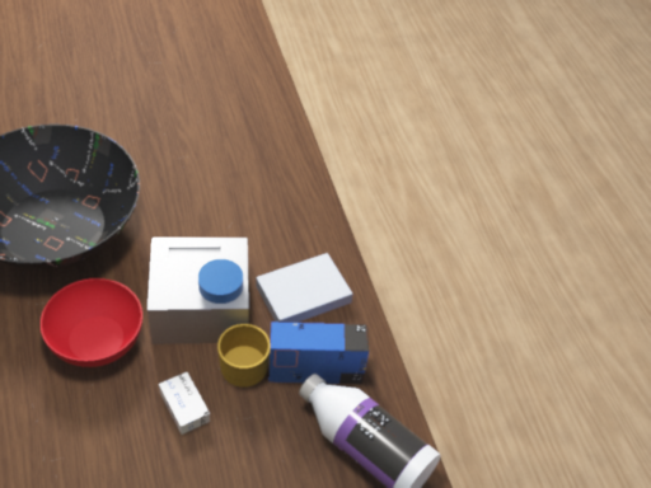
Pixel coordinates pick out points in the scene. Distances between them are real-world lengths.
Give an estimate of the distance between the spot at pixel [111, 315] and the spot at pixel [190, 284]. ~0.118 metres.
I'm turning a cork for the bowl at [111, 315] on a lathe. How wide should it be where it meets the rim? ~0.111 metres.
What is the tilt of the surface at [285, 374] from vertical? ~0 degrees.
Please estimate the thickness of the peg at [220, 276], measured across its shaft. ~0.053 metres.
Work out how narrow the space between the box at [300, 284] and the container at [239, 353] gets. ~0.039 metres.
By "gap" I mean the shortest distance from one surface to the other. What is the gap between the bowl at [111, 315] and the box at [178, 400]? ~0.054 metres.
